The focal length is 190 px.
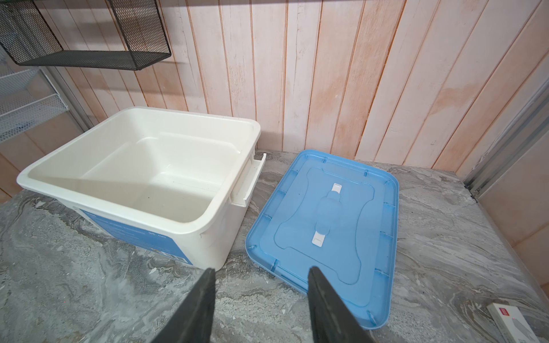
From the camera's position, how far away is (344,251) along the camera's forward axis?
13.74 inches

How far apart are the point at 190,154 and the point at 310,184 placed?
29.4 centimetres

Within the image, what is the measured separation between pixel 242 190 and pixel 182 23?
0.412 m

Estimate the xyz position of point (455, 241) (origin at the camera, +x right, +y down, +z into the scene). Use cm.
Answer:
(36.6, 12.9, 35.8)

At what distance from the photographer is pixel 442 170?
489 millimetres

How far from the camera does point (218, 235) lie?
0.895 feet

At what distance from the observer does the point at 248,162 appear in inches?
11.82

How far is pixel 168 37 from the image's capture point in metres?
0.465

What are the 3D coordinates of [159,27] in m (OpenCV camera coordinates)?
(-0.238, -0.311, 0.452)

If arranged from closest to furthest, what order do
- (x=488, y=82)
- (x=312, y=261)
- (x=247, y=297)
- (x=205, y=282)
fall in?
(x=205, y=282)
(x=247, y=297)
(x=312, y=261)
(x=488, y=82)

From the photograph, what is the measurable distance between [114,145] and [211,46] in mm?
300

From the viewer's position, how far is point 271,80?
1.530 ft

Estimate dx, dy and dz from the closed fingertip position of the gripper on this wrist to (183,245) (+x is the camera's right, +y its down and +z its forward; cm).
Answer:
(-10.5, 4.8, 16.9)

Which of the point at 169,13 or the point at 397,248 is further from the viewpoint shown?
the point at 169,13

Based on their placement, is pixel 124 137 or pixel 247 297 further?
pixel 124 137

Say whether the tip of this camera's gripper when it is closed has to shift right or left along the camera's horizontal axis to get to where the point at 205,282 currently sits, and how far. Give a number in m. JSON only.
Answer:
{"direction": "left", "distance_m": 0.022}

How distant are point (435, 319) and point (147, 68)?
77.1 centimetres

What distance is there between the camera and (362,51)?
0.388m

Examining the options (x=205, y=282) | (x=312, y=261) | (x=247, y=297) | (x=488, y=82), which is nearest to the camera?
(x=205, y=282)

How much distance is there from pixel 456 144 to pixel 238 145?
0.509 meters

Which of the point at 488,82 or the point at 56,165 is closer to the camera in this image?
the point at 56,165

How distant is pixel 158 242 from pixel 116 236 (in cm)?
12.6

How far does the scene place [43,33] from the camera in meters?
0.462

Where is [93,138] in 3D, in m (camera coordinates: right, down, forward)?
(-0.323, -0.053, 0.369)

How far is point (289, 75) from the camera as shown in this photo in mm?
449

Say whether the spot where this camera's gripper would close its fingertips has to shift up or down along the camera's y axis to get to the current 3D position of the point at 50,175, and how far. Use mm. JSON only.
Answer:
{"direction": "up", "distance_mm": 40}

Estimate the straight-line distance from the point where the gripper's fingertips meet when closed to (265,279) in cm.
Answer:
26.7
